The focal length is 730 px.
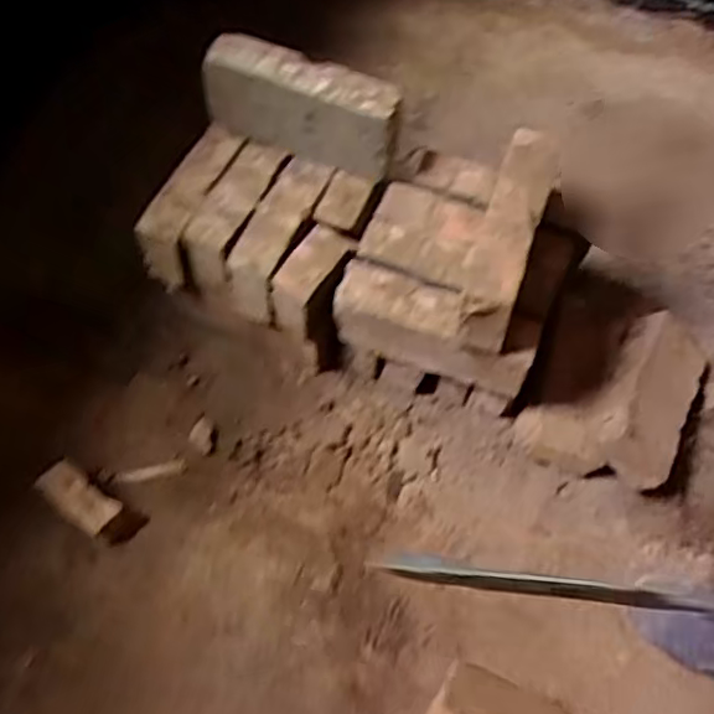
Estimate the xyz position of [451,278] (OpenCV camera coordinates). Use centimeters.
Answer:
(12.2, -10.2, 94.3)

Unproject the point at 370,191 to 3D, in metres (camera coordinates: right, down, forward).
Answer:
(0.017, -0.212, 0.935)

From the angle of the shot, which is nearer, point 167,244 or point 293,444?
point 167,244

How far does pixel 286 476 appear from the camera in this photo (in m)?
0.983

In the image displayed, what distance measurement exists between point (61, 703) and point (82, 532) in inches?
7.62

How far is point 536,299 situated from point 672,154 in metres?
0.773

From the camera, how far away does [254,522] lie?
37.42 inches

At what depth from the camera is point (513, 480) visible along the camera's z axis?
3.361 ft

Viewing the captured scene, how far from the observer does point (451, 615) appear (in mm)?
963

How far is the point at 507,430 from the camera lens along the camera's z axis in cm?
102.3

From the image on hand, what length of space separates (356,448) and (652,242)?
727mm

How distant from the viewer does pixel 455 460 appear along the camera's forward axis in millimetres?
1031

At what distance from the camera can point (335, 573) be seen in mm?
923

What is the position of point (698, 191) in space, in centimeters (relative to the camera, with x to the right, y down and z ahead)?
(64.9, -31.4, 138.8)

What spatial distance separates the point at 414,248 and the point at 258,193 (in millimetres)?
211

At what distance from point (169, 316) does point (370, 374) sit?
11.94 inches

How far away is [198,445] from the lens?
3.252 ft

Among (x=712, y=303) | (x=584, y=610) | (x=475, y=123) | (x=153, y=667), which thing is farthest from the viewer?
(x=475, y=123)

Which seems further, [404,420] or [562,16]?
[562,16]

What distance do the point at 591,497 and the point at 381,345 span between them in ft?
1.231

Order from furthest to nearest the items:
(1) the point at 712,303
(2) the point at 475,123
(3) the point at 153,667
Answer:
(2) the point at 475,123 → (1) the point at 712,303 → (3) the point at 153,667

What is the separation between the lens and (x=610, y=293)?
1.104 metres
